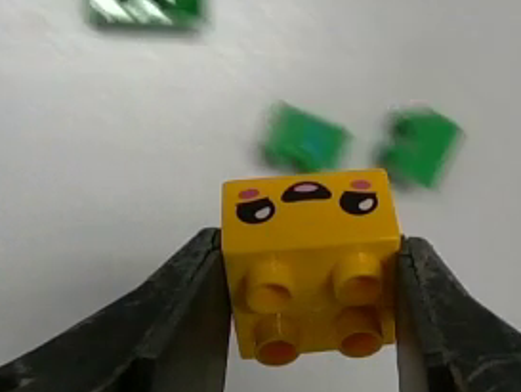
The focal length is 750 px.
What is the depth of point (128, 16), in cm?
30.9
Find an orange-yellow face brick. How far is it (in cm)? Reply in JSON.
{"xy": [310, 243], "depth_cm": 13.6}
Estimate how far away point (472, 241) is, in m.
0.372
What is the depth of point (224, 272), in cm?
13.4
